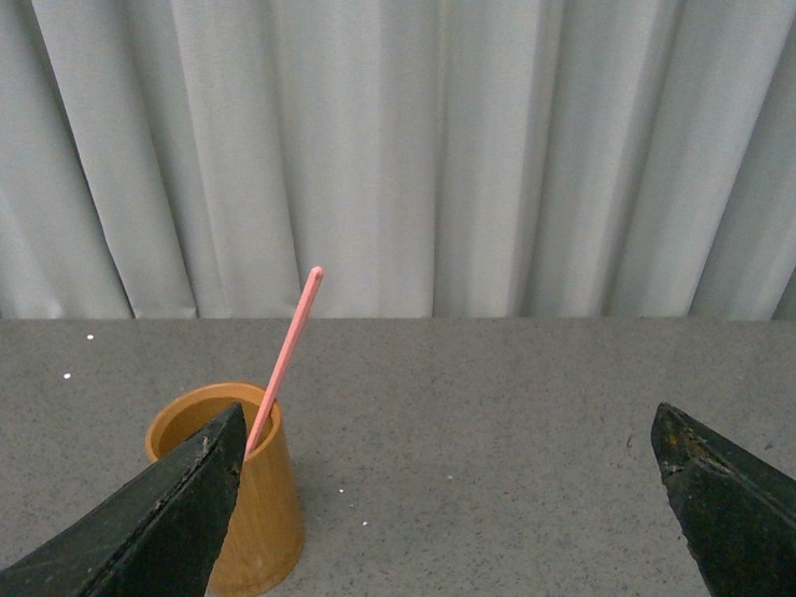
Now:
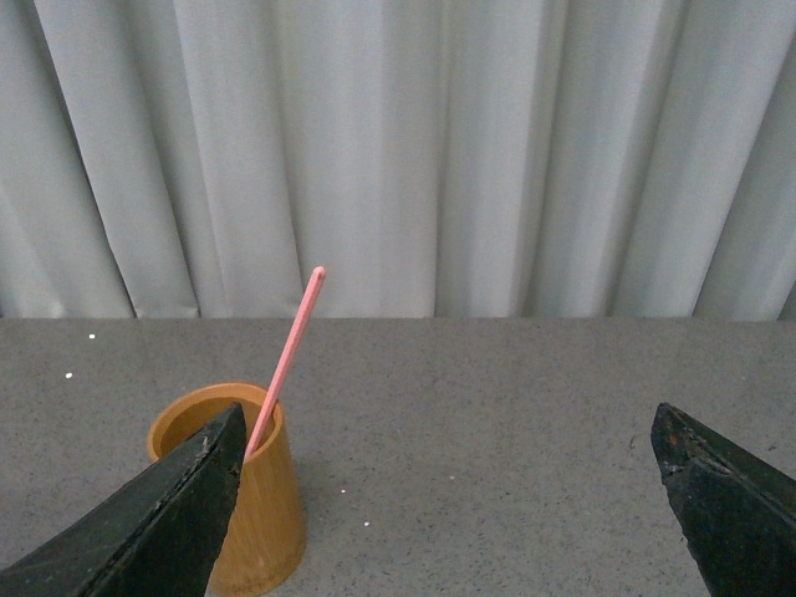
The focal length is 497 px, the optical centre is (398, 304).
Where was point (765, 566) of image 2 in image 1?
on the gripper
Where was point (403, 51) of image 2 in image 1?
[400, 52]
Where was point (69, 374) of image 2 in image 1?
[67, 375]
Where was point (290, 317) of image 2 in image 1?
[288, 317]
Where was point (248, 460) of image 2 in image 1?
[246, 460]
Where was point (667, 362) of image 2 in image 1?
[664, 361]
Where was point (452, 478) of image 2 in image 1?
[450, 477]
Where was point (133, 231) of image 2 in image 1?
[131, 232]
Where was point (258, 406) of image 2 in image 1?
[256, 405]
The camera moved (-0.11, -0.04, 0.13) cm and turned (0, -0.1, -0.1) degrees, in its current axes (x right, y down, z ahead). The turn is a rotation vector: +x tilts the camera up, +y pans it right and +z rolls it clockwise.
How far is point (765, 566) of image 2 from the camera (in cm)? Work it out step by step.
Same point in image 1: it moves with the camera, so can't triangulate
Estimated depth ~ 7.3 cm
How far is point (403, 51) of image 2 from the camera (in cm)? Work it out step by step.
Same point in image 1: (400, 52)
Lens distortion: small
Without the rotation = (400, 52) rotated by (0, 0.1, 0.1) degrees = (401, 52)
Disparity in x = 401 - 403 = -2 px, too small to triangulate
Estimated depth ~ 49.2 cm
